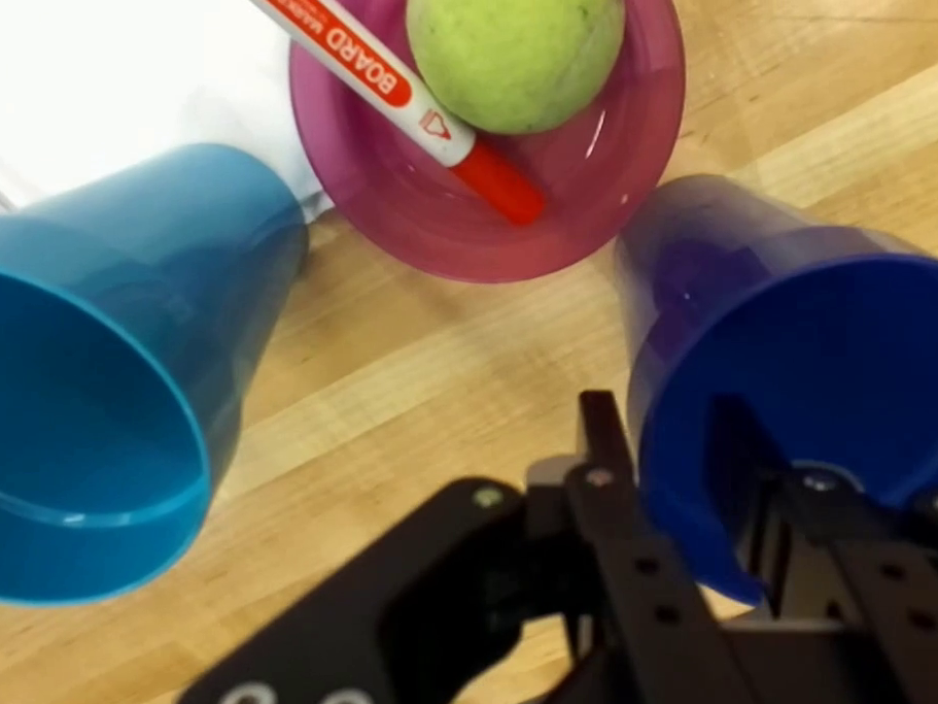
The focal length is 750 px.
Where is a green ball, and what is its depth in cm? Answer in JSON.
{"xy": [515, 58], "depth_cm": 20.4}
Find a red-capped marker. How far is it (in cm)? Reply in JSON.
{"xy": [369, 68], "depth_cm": 21.8}
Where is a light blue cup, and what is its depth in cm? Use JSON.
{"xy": [174, 243], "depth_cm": 19.1}
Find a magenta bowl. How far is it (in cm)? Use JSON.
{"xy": [482, 248], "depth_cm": 25.9}
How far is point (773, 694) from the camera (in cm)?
8.5
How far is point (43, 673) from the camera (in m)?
0.38
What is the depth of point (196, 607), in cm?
36.6
